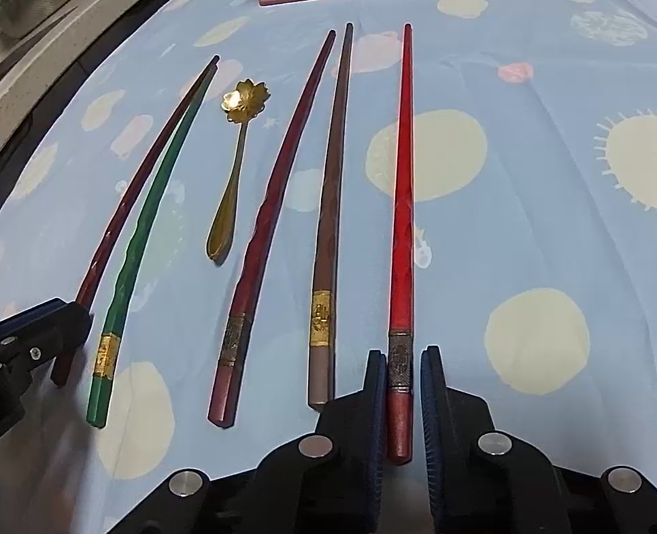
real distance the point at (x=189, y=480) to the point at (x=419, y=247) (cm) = 11
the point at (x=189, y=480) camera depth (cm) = 7
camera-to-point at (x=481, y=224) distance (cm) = 14
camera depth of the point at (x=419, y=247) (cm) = 15
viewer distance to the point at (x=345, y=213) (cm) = 17
